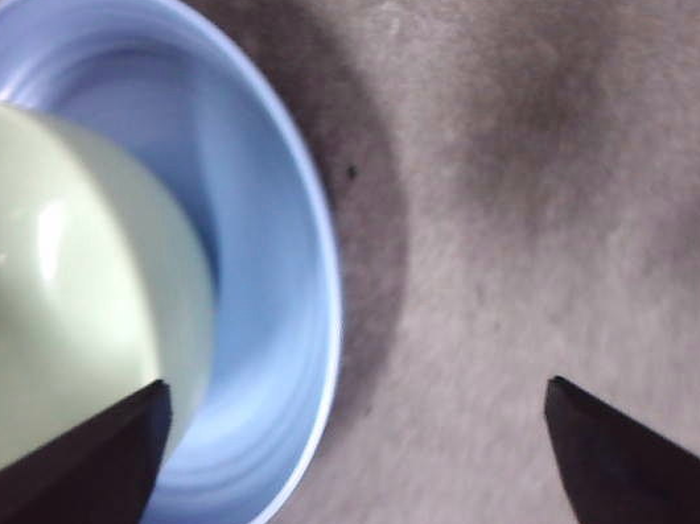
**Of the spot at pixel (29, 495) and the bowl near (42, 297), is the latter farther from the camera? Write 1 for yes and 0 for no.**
1

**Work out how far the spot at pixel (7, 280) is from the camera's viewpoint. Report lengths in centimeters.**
23.5 cm, roughly.

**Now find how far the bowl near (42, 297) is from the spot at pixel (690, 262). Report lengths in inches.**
It's about 8.9 in.

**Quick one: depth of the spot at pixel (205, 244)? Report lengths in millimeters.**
216 mm from the camera.

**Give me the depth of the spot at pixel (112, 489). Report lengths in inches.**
Close to 3.9 in.

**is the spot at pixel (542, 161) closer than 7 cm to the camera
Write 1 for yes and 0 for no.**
0

